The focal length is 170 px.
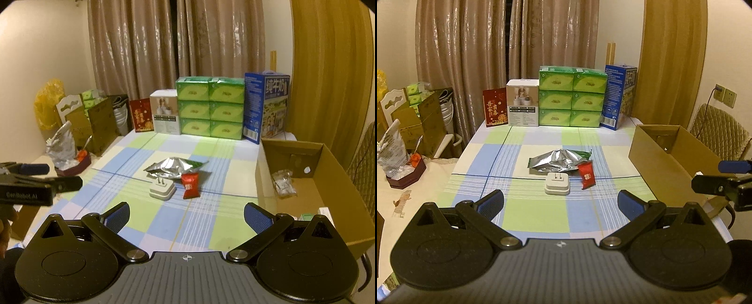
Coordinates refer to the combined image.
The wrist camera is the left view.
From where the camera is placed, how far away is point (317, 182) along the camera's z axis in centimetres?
44.4

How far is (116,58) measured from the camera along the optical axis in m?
1.558

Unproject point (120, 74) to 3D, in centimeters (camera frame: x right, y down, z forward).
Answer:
(-72.0, -95.2, 164.5)

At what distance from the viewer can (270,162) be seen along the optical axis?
480 mm

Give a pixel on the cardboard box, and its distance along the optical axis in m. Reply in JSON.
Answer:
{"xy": [328, 187], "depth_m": 0.370}

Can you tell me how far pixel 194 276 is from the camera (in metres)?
0.047

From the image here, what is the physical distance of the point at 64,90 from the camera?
1.277 meters

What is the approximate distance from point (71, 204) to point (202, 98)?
1.990 ft

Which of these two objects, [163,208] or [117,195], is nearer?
[163,208]

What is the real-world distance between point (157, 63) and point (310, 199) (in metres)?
1.643

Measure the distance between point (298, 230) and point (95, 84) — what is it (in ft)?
7.370

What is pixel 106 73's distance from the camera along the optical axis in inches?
67.11

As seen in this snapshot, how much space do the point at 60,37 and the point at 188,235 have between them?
7.047 ft

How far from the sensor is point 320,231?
6.6 cm

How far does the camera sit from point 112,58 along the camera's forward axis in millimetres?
1562

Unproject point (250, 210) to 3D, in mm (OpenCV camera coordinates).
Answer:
(46, 35, 118)

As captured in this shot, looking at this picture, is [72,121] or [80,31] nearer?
[72,121]

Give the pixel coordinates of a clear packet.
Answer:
[283,185]

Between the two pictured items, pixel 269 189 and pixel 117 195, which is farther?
pixel 117 195
